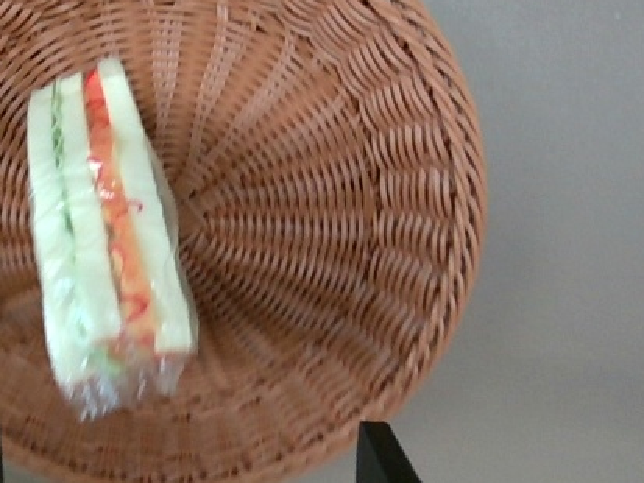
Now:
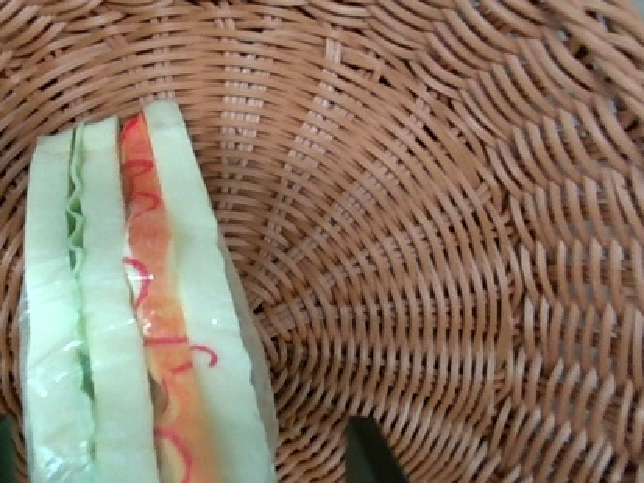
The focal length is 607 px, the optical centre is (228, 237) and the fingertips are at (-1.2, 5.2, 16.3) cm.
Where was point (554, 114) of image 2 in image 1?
[365, 42]
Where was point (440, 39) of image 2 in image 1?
out of view
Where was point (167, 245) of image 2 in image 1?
[112, 146]
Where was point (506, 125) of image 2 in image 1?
[343, 53]
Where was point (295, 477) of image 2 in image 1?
[232, 311]
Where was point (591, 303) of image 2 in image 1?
[412, 169]
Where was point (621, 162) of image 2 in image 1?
[406, 70]
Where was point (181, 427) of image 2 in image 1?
[122, 241]
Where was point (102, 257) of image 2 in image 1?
[74, 158]
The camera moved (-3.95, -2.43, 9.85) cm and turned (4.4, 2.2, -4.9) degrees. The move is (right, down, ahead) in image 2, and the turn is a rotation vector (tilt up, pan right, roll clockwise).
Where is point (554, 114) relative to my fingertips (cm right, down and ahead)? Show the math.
Match in image 1: (365, 42)
Lens distortion: small
Corrected for the turn = (365, 42) rotated by (-4.4, -2.2, 4.9) degrees = (352, 105)
Parallax in x = 352 - 554 = -202 px
Pixels from centre = 352 - 228 = 124 px
Depth = (focal length × move right - pixels from centre × move ahead) / parallax = (607 × (-3.95) - 124 × 9.85) / (-202) = (-2397.65 - 1221.4) / (-202) = -3619.05 / (-202) = 17.9 cm
Right of the camera = (x - centre x) × depth / focal length = (554 - 228) × 17.9 / 607 = 9.6 cm
Down from the camera = (y - centre y) × depth / focal length = (114 - 237) × 17.9 / 607 = -3.6 cm
From the fingertips = (right, down, depth) - fingertips = (9.6, -3.6, 17.9) - (-1.2, 5.2, 16.3) = (10.8, -8.8, 1.6) cm
Would closing now pinch that exact spot? no
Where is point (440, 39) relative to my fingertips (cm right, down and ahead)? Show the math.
Match in image 1: out of view, so can't triangulate
Estimated depth ≈ 18.2 cm
Right of the camera = (x - centre x) × depth / focal length = (440 - 228) × 18.2 / 607 = 6.4 cm
Down from the camera = (y - centre y) × depth / focal length = (39 - 237) × 18.2 / 607 = -5.9 cm
From the fingertips = (right, down, depth) - fingertips = (6.4, -5.9, 18.2) - (-1.2, 5.2, 16.3) = (7.6, -11.1, 1.9) cm
Would closing now pinch that exact spot? no
